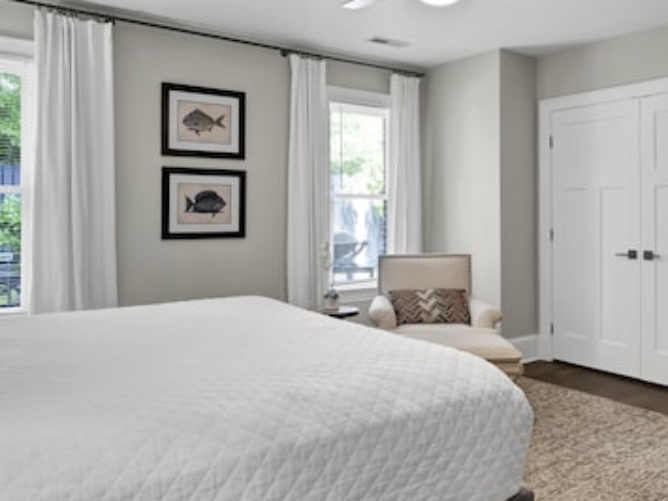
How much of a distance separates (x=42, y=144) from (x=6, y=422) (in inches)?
105

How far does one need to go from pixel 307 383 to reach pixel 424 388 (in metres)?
0.34

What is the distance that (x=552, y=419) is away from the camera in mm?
3548

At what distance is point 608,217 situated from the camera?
14.7ft

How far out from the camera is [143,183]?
423 centimetres

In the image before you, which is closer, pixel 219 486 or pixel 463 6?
pixel 219 486

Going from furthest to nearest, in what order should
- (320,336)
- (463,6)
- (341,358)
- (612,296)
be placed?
(612,296), (463,6), (320,336), (341,358)

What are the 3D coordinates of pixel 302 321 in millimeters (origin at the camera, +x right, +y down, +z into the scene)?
(-134, 311, 2773)

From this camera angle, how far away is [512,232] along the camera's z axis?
4.83m

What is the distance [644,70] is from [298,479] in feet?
13.0

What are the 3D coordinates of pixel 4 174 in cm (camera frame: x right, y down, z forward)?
(-197, -47, 386)

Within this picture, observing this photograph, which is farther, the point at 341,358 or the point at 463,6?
the point at 463,6

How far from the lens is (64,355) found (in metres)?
2.20

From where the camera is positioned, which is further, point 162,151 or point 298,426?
point 162,151

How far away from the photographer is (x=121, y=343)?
93.6 inches

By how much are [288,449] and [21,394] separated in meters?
0.76

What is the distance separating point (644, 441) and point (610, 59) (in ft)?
9.09

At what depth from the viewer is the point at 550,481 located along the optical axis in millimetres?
2741

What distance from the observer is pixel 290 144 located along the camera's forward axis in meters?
4.71

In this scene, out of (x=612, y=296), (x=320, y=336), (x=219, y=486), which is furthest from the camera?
(x=612, y=296)

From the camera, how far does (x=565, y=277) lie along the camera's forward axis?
4.83m

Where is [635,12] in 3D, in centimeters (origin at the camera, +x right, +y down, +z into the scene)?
(196, -155, 372)

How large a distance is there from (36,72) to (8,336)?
192 centimetres
